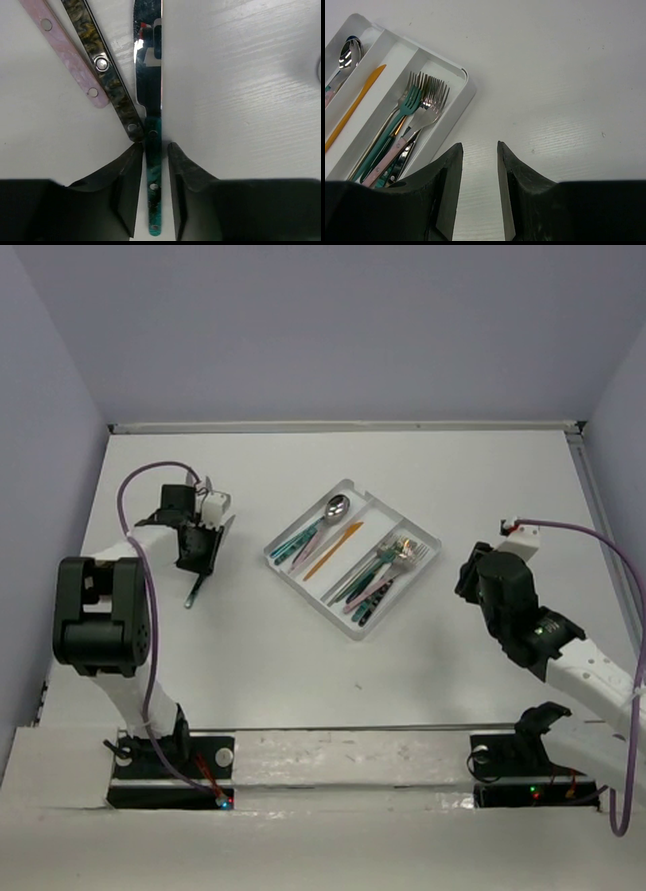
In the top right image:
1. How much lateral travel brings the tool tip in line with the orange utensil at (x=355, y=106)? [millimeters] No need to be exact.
left 217
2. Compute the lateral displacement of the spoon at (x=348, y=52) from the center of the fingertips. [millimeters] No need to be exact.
left 228
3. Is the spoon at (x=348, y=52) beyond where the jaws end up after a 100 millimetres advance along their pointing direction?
yep
